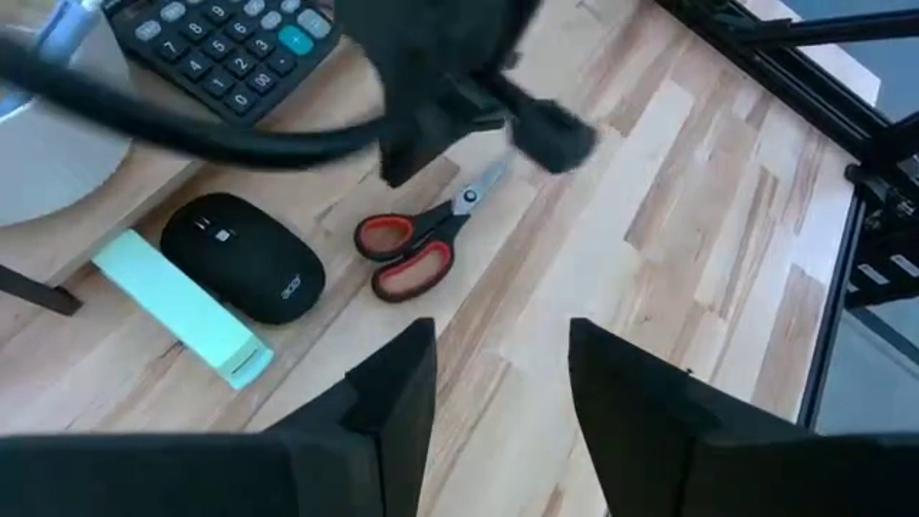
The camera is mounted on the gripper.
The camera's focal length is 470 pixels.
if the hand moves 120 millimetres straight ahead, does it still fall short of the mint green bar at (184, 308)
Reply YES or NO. YES
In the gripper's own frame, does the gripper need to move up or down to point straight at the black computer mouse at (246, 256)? Down
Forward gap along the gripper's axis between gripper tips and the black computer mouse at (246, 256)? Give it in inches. 8.3 inches
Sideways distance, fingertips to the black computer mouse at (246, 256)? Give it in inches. Left: 6.5 inches
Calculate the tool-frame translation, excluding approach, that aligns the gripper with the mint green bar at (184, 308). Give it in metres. Left: 0.183 metres and down: 0.068 metres
